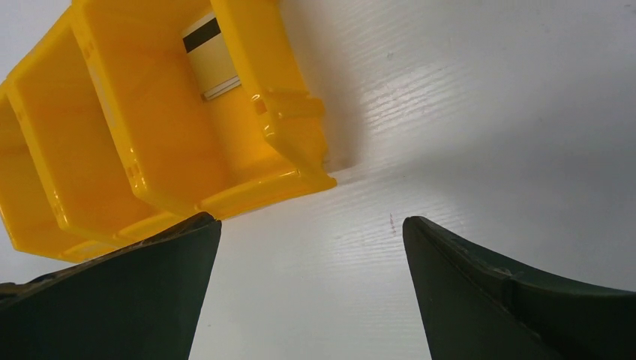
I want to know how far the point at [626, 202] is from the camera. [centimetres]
17.0 cm
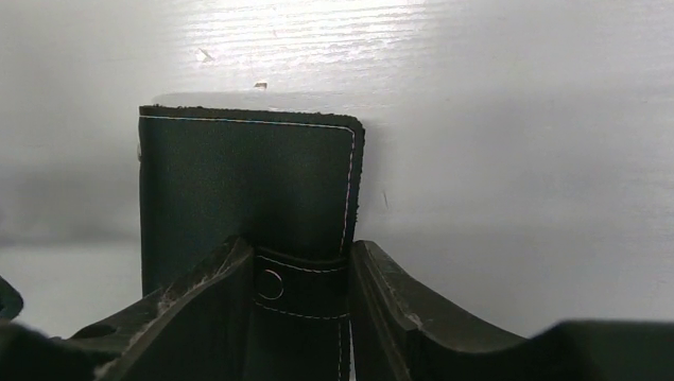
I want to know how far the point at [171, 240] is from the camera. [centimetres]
15.7 cm
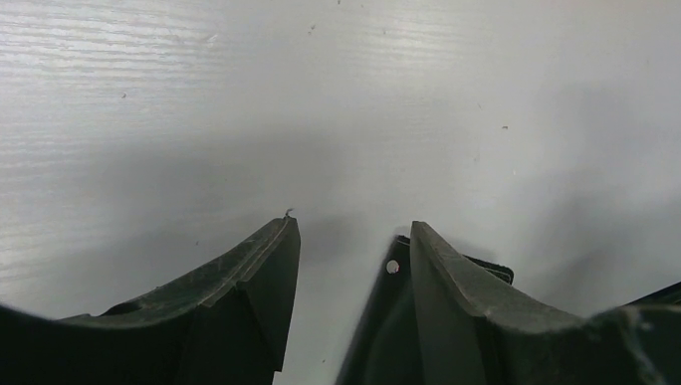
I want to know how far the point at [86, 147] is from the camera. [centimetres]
15.7 cm
